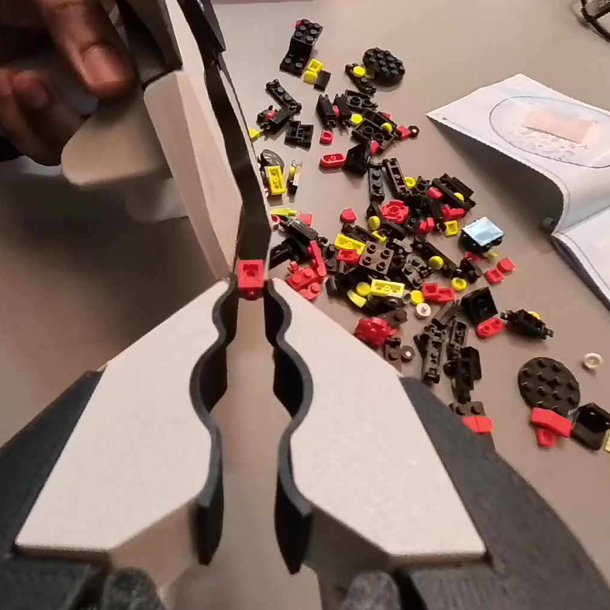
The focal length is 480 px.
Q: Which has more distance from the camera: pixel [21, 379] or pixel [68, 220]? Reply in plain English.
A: Pixel [68, 220] is further away.
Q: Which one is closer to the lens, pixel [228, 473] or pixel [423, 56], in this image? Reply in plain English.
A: Pixel [228, 473], by the look of it.
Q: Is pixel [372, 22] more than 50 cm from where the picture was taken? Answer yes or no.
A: no
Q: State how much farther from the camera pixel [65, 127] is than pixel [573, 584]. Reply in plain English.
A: 12.7 cm behind.
